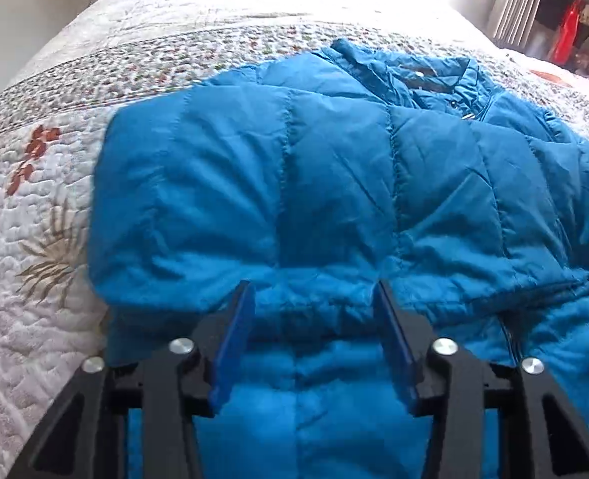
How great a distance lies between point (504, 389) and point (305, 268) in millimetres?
108

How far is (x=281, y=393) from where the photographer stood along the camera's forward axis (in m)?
0.13

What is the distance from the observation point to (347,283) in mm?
147

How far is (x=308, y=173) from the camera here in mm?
161

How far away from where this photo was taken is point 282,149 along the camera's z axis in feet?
0.54

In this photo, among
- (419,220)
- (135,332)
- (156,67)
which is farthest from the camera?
(156,67)

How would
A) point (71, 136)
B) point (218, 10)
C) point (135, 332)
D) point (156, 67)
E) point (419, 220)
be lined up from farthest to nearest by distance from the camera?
point (218, 10)
point (156, 67)
point (71, 136)
point (419, 220)
point (135, 332)

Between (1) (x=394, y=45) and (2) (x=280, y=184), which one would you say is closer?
(2) (x=280, y=184)

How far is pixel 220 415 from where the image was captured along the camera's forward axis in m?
0.12

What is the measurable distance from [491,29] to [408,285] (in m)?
2.12

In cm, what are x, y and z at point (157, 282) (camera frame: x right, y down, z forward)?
(-6.3, 2.1, 13.1)

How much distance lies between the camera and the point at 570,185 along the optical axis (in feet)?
0.53

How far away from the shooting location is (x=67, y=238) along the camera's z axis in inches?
7.51

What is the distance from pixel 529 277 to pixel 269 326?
0.14 meters

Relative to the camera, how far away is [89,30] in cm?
42.5

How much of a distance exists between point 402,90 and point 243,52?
0.19 meters

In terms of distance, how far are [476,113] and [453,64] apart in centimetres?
9.7

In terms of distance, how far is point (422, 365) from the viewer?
7.2 cm

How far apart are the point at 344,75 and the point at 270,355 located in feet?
0.77

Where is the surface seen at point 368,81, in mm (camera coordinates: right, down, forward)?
(66, -142, 246)

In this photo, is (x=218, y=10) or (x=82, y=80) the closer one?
(x=82, y=80)

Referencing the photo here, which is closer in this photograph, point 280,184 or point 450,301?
point 450,301

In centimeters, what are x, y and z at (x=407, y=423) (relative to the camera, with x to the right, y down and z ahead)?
(5.0, 8.7, 11.8)
